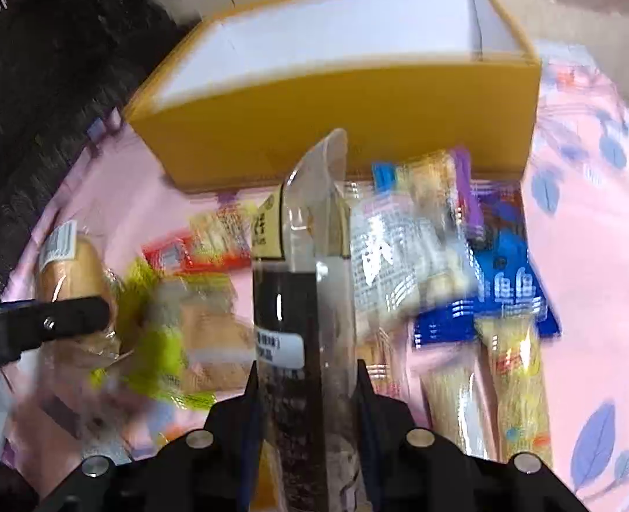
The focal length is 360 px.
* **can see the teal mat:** no
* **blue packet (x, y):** x=519, y=302
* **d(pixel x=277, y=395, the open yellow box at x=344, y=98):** 20 centimetres
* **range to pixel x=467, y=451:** 16 centimetres
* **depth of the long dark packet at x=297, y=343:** 9 centimetres
